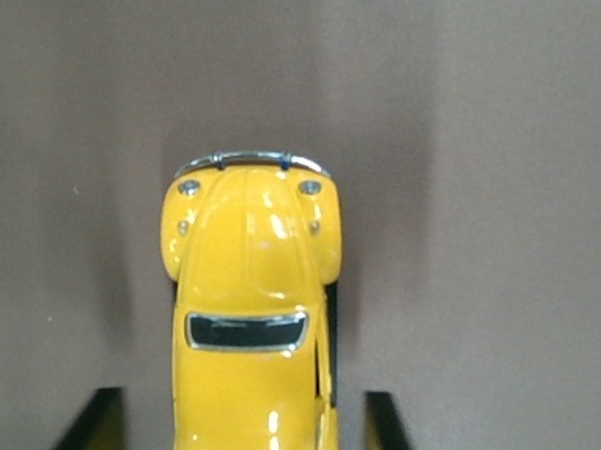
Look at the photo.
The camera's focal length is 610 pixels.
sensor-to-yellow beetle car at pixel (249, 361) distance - 0.145 meters
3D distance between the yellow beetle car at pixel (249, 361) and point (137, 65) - 0.085 meters
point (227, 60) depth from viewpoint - 0.164 meters
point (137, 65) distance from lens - 0.164 meters
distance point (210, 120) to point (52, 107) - 0.044 meters
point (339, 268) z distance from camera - 0.162 meters
